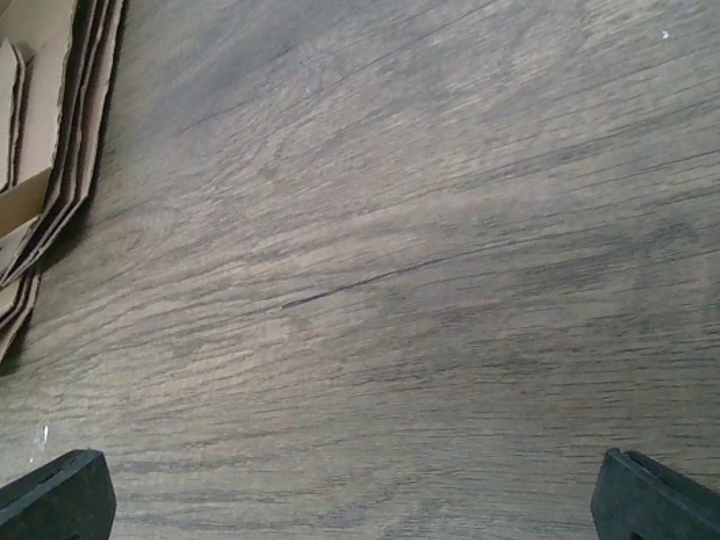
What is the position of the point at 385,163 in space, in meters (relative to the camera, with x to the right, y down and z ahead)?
(0.010, -0.044, 0.224)

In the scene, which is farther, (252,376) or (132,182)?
(132,182)

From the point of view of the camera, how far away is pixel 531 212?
6.98 inches

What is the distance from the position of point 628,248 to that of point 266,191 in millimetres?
168

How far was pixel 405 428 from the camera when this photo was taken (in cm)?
17.4

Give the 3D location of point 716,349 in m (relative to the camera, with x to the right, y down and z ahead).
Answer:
(0.090, 0.020, 0.134)

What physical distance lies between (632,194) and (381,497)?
0.402 feet

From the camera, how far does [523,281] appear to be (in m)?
0.170

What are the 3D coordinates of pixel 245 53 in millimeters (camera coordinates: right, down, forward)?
(-70, -132, 325)

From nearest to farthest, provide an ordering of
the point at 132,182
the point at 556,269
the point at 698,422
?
the point at 698,422 → the point at 556,269 → the point at 132,182

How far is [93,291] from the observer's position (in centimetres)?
33.0

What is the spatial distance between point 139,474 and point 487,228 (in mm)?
194

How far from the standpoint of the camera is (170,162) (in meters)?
0.332

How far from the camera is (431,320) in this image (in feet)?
0.603

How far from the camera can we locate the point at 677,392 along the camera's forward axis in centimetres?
13.5

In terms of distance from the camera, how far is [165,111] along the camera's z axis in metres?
0.360

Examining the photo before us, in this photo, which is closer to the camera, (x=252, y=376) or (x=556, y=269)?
(x=556, y=269)

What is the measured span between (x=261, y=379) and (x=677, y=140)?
17.0cm

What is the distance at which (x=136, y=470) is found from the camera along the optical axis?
0.244 metres

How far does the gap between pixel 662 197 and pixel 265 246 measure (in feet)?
0.531

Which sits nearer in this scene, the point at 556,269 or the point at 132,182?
the point at 556,269

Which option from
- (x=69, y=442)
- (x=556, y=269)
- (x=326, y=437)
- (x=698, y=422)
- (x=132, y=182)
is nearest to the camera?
(x=698, y=422)

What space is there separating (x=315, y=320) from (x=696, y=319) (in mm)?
130
